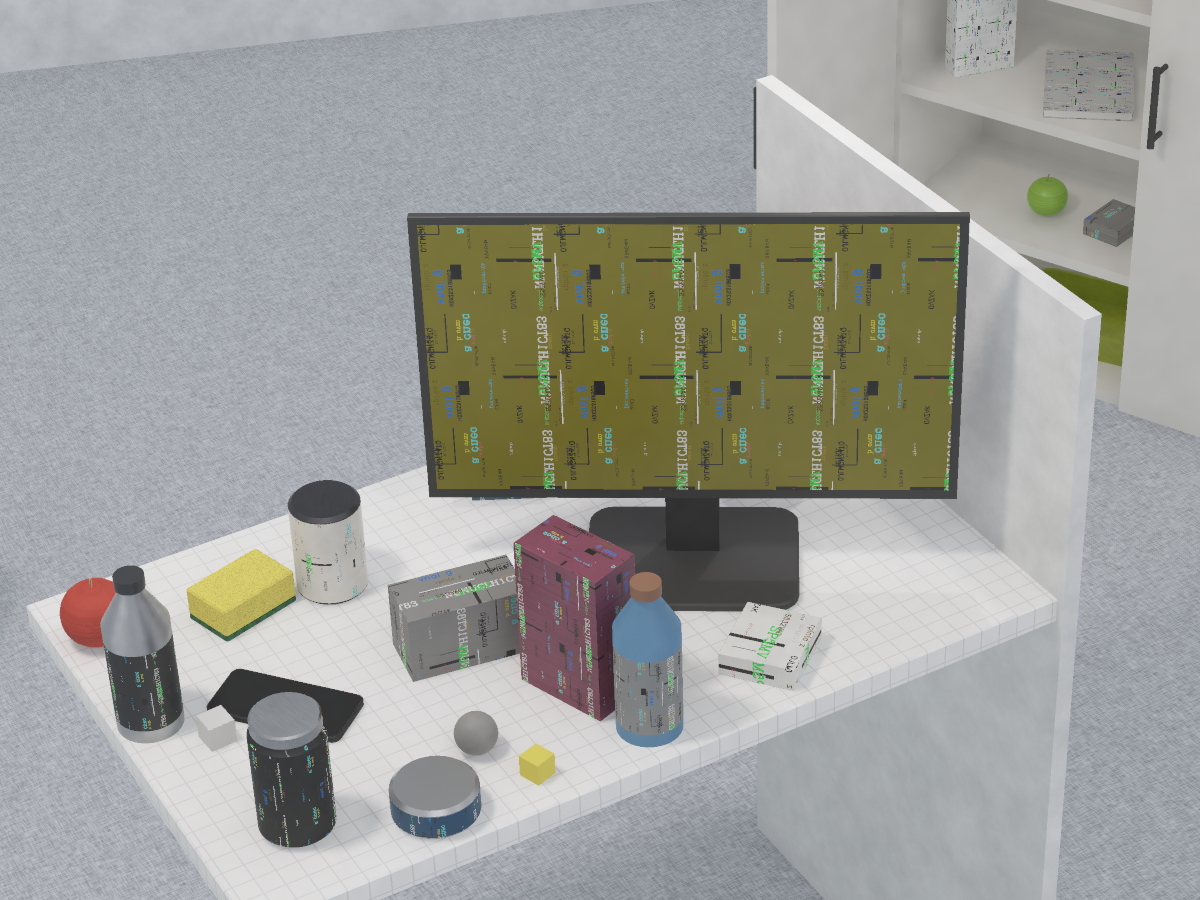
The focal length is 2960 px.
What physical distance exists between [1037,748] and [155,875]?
4.109ft

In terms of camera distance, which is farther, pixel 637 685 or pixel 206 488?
pixel 206 488

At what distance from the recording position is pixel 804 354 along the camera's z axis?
2.91 meters

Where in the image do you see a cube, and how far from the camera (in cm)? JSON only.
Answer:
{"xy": [216, 728], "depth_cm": 283.5}

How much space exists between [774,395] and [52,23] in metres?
3.01

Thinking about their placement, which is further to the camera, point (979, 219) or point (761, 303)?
point (979, 219)

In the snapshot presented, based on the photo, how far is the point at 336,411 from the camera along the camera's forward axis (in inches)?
183.33

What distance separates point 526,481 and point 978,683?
56.3 cm

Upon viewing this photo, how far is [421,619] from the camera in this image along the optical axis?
288.4cm

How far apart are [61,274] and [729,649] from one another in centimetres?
241.0

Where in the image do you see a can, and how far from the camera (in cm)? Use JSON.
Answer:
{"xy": [435, 797], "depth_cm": 273.1}

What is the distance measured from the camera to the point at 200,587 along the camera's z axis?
118.01 inches

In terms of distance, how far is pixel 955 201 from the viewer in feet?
15.30

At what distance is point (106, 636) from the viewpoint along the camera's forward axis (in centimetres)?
279.9

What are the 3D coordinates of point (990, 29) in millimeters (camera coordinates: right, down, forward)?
(596, -642, 4511)

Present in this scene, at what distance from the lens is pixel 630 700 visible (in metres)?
2.81

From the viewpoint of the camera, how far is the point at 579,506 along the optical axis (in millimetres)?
3157

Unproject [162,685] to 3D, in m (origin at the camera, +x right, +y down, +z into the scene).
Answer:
(-0.419, 0.225, 2.830)

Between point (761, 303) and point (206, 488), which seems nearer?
point (761, 303)
